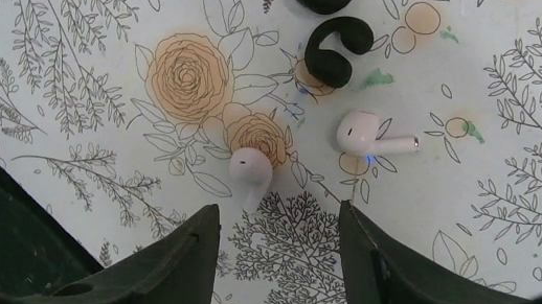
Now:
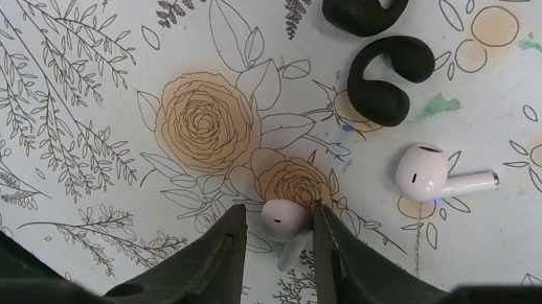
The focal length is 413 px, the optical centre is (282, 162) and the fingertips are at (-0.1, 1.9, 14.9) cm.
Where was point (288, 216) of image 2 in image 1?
[250, 164]
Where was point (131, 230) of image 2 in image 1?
[112, 168]
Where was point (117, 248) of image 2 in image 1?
[98, 184]
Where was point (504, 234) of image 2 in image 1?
[422, 194]
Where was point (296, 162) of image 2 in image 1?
[259, 117]
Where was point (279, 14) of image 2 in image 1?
out of view
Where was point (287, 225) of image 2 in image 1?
[248, 172]
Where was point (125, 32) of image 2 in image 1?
out of view
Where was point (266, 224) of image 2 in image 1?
[230, 170]
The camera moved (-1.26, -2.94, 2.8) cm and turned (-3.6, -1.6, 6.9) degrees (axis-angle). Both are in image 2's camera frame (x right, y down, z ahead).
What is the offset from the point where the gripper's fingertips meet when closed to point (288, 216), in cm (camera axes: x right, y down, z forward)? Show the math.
Match in image 1: (250, 164)
Lens distortion: small
With the camera's turn undone = (250, 164) rotated by (3.6, 1.6, -6.9) degrees = (260, 141)
Disparity in y = 141 − 216 = -75 px
Pixels from centre = 141 − 162 = -21 px
Depth = (focal length × move down − pixels from centre × move ahead) / disparity = (413 × (-2.94) − (-21) × 2.8) / (-75) = (-1214.22 − (-58.8)) / (-75) = -1155.42 / (-75) = 15.4 cm
Right of the camera = (x − centre x) × depth / focal length = (288 − 282) × 15.4 / 413 = 0.2 cm
Down from the camera = (y − centre y) × depth / focal length = (216 − 162) × 15.4 / 413 = 2.0 cm
From the fingertips = (right, down, depth) − fingertips = (0.2, 2.0, 15.4) − (-0.1, 1.9, 14.9) = (0.3, 0.1, 0.5) cm
Between the fingers? yes
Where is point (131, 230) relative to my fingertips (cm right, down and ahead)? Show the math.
Match in image 1: (112, 168)
Lens distortion: small
With the camera's turn undone = (112, 168) rotated by (3.6, 1.6, -6.9) degrees = (126, 162)
Disparity in y = 162 − 230 = -68 px
Pixels from centre = 162 − 162 = 0 px
Depth = (focal length × move down − pixels from centre × move ahead) / disparity = (413 × (-2.94) − 0 × 2.8) / (-68) = (-1214.22 − 0) / (-68) = -1214.22 / (-68) = 17.9 cm
Right of the camera = (x − centre x) × depth / focal length = (131 − 282) × 17.9 / 413 = -6.5 cm
Down from the camera = (y − centre y) × depth / focal length = (230 − 162) × 17.9 / 413 = 2.9 cm
From the fingertips = (right, down, depth) − fingertips = (-6.5, 2.9, 17.9) − (-0.1, 1.9, 14.9) = (-6.4, 1.0, 3.0) cm
Between the fingers? no
